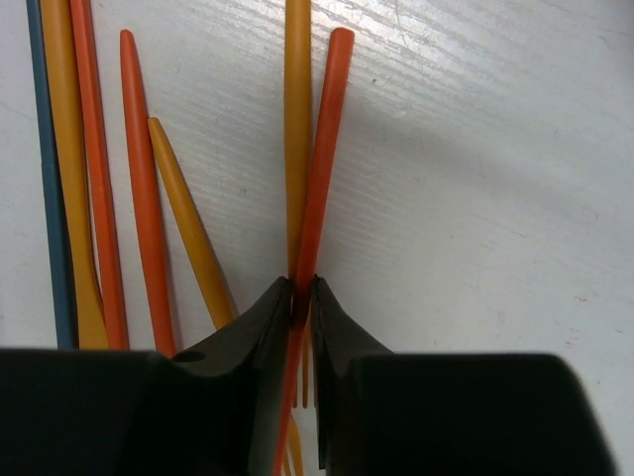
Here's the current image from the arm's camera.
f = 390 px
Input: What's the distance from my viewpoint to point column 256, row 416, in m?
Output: Around 0.074 m
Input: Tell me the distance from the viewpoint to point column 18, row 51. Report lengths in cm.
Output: Around 12.4 cm
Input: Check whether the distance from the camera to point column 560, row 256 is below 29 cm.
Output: Yes
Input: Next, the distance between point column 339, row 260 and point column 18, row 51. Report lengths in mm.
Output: Around 128 mm
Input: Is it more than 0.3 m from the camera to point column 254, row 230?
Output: No
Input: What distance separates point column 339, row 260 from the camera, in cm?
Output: Around 15.1 cm
